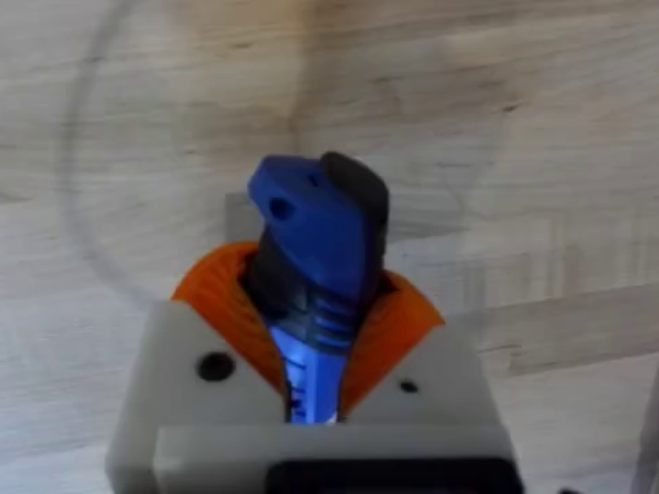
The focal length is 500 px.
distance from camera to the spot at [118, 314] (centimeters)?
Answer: 24.1 centimeters or so.
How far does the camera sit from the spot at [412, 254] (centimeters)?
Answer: Somewhere near 25.1 centimeters.
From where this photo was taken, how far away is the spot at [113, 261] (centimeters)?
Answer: The camera is 23.1 centimeters from the spot at [113, 261].
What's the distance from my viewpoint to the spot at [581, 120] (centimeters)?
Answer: Its depth is about 23.8 centimeters.
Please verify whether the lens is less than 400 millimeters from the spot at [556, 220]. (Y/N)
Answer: Y
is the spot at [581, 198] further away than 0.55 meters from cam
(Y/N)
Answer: N
